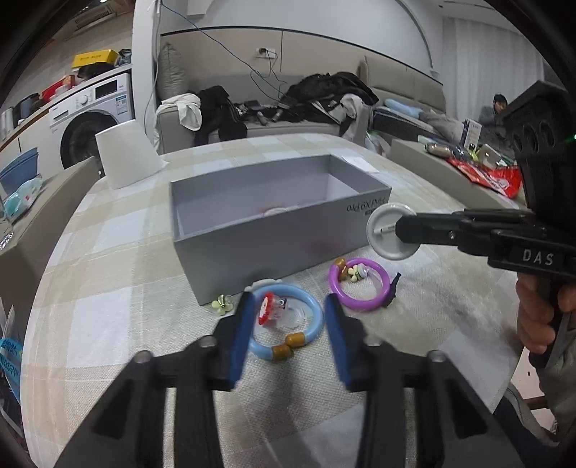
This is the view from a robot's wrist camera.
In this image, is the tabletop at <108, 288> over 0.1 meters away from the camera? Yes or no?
yes
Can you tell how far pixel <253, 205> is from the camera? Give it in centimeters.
23.9 centimeters
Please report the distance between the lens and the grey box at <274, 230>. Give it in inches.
5.8 inches
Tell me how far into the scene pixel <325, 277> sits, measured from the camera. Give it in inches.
7.2 inches
